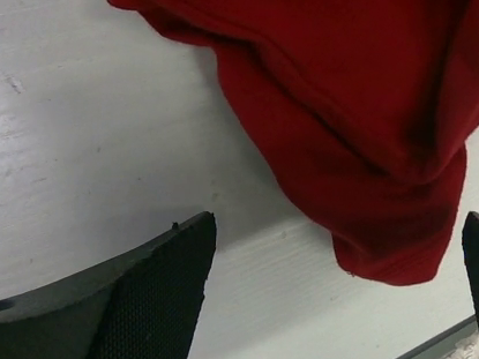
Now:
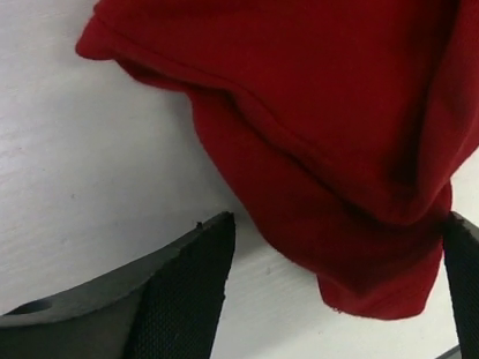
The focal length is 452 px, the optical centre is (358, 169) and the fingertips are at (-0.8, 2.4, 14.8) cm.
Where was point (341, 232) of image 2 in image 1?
[359, 190]
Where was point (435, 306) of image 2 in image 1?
[447, 276]
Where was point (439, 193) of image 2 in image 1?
[454, 155]
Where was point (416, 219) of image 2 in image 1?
[432, 178]
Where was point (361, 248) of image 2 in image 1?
[378, 206]
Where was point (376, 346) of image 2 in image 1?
[387, 315]
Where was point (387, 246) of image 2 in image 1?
[403, 205]
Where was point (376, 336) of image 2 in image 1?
[388, 302]
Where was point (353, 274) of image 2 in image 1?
[369, 236]
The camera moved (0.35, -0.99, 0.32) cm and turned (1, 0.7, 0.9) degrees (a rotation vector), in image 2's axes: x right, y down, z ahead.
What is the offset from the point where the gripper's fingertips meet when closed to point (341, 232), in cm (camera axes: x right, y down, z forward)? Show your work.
Same point in image 1: (359, 190)
Lens distortion: small
Without the rotation = (359, 190) rotated by (-1, -0.7, -0.9) degrees = (354, 198)
Parallax in y = 198 - 232 = -34 px
Pixels from centre = 198 - 169 = 29 px
Depth = (focal length · move down - pixels from centre · move ahead) / parallax = (452 · (-0.99) - 29 · 0.32) / (-34) = (-447.48 - 9.28) / (-34) = -456.76 / (-34) = 13.4 cm
Right of the camera = (x - centre x) · depth / focal length = (341 - 358) · 13.4 / 452 = -0.5 cm
Down from the camera = (y - centre y) · depth / focal length = (232 - 169) · 13.4 / 452 = 1.9 cm
Offset = (right, down, depth) - fingertips = (-0.5, 1.9, 13.4) - (-0.8, 2.4, 14.8) = (0.3, -0.5, -1.4) cm
Between the fingers? maybe
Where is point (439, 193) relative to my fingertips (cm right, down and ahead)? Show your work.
Same point in image 1: (454, 155)
Lens distortion: small
Without the rotation = (454, 155) rotated by (-1, -0.7, -0.9) degrees = (448, 161)
Parallax in y = 161 - 193 = -32 px
Pixels from centre = 161 - 169 = -8 px
Depth = (focal length · move down - pixels from centre · move ahead) / parallax = (452 · (-0.99) - (-8) · 0.32) / (-32) = (-447.48 - (-2.56)) / (-32) = -444.92 / (-32) = 13.9 cm
Right of the camera = (x - centre x) · depth / focal length = (439 - 358) · 13.9 / 452 = 2.5 cm
Down from the camera = (y - centre y) · depth / focal length = (193 - 169) · 13.9 / 452 = 0.7 cm
Offset = (right, down, depth) - fingertips = (2.5, 0.7, 13.9) - (-0.8, 2.4, 14.8) = (3.3, -1.7, -0.9) cm
Between the fingers? no
